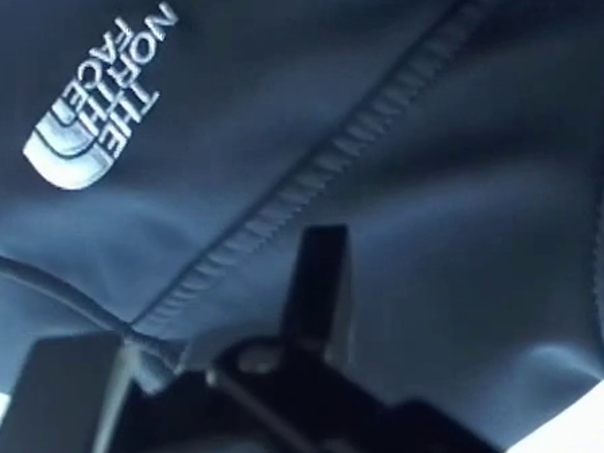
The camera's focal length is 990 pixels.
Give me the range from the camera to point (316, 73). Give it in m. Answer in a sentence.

From where the picture was taken, point (316, 73) is about 0.251 m away.

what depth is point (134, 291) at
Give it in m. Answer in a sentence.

Judging by eye, point (134, 291) is 0.304 m from the camera.

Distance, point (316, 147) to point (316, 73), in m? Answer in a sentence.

Point (316, 147) and point (316, 73) are 0.020 m apart.

